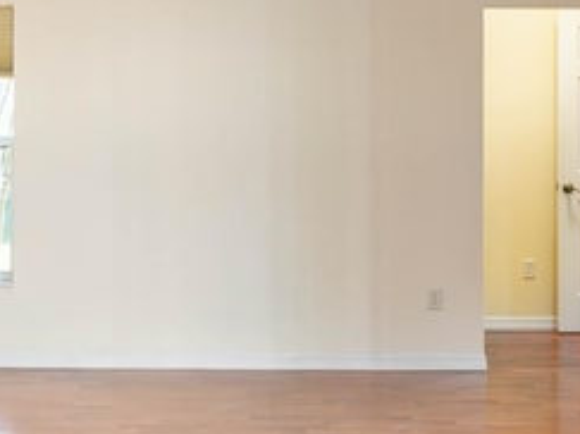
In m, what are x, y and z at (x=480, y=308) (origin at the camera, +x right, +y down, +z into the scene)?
(1.04, 0.50, 7.23)

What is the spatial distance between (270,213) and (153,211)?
2.11 ft

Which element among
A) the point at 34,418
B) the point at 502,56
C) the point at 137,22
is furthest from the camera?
the point at 502,56

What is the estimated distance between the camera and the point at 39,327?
7240 mm

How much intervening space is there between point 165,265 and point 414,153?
58.7 inches

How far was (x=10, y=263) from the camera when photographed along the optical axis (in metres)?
7.29

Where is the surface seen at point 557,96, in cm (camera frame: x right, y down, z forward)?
(172, -78, 850)

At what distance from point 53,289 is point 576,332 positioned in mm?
3409

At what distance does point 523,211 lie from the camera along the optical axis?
28.5 feet

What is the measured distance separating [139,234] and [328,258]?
1.04 meters

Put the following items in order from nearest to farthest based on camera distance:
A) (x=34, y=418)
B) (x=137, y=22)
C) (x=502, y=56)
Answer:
1. (x=34, y=418)
2. (x=137, y=22)
3. (x=502, y=56)

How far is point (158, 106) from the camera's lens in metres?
7.16

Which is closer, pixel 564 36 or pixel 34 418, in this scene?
pixel 34 418

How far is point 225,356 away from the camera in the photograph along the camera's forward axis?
23.7ft

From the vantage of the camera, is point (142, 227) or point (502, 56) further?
point (502, 56)

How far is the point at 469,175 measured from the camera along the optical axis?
7183 millimetres

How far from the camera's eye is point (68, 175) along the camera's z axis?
23.5ft

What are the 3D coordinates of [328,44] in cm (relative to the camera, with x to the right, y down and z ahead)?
(21, -95, 715)

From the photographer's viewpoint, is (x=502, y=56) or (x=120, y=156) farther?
(x=502, y=56)

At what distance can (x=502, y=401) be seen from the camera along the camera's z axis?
648 cm

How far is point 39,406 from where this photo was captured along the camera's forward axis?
20.6ft

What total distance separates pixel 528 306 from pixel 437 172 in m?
1.88

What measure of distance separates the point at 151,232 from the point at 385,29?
1694mm
